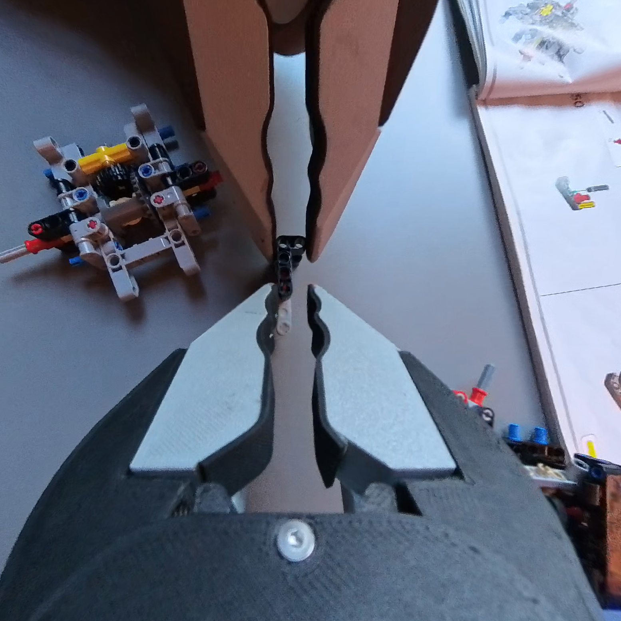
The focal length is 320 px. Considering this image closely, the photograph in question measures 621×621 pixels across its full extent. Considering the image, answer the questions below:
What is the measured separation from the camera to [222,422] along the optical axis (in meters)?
0.072

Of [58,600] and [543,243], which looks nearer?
[58,600]

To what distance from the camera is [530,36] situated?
217 mm

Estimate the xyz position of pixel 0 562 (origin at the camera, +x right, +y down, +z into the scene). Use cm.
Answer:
(-14.6, 11.8, 14.0)

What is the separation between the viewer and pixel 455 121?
214 mm

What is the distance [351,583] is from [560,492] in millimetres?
165

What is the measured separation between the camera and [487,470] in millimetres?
65

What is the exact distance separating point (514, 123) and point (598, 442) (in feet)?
0.646

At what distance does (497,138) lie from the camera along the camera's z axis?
21.1cm

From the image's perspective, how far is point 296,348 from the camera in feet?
0.579

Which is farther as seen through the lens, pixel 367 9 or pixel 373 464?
pixel 367 9

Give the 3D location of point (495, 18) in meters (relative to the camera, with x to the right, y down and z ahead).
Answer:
(0.117, -0.185, 0.217)

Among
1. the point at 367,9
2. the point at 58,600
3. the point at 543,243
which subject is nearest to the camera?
the point at 58,600

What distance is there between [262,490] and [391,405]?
0.118m

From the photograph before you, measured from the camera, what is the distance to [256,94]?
112 millimetres

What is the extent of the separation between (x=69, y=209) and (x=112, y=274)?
0.113ft

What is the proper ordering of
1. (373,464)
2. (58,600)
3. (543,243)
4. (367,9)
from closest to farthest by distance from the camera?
(58,600), (373,464), (367,9), (543,243)

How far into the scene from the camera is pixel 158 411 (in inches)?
2.89

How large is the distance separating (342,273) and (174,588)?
16.1 cm

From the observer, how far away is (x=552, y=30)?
0.220m

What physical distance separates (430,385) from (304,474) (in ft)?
0.362

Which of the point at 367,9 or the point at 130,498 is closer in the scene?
the point at 130,498

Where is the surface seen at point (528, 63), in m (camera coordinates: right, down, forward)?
(0.134, -0.152, 0.211)
